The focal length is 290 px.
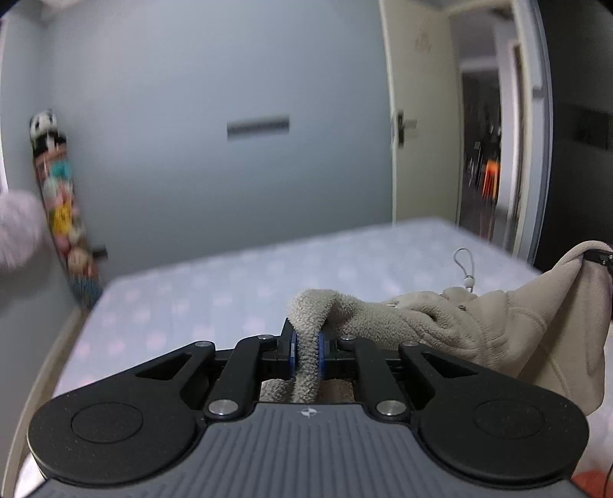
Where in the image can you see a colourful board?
[61, 215]

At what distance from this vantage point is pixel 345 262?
108.6 cm

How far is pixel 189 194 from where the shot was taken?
1.707 m

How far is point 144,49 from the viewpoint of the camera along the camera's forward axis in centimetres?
122.5

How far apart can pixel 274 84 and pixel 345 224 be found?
1.095m

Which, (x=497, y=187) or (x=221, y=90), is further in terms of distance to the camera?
(x=497, y=187)

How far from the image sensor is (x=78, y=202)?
1.460 meters

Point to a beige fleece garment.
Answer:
[498, 326]

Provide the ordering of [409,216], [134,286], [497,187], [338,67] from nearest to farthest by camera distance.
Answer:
[134,286], [338,67], [409,216], [497,187]

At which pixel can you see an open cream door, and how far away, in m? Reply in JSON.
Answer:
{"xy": [422, 115], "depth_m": 1.813}

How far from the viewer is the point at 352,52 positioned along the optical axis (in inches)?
62.86

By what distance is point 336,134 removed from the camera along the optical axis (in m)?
1.814

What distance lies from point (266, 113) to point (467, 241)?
4.587ft

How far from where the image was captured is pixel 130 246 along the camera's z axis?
1.701m

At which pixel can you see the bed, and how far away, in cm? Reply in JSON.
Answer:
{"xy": [230, 284], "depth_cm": 98.6}

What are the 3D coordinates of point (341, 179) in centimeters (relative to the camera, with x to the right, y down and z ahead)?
(20.9, -51.5, 193.5)

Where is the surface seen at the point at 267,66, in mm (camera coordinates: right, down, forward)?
(-280, -1197, 1529)

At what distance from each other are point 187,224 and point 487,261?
5.693 feet

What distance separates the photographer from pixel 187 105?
1.491 meters

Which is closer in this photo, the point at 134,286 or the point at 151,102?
the point at 134,286

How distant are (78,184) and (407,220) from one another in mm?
2409
